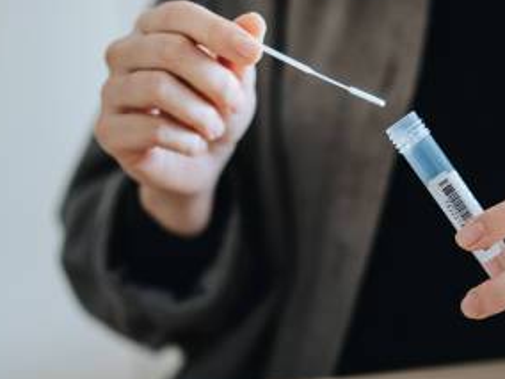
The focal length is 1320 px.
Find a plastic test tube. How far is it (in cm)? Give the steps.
Pixel: (445, 185)
Edge pixels: (399, 120), (504, 269)
Size in pixels = sqrt((504 - 399)**2 + (269 - 120)**2) = 182 px
True size ~ 9.9 cm
Depth = focal length * true size / size in pixels = 1320 * 9.9 / 182 = 71.8 cm
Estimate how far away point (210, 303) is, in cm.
93.7
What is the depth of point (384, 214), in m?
0.987
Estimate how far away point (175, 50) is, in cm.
74.4
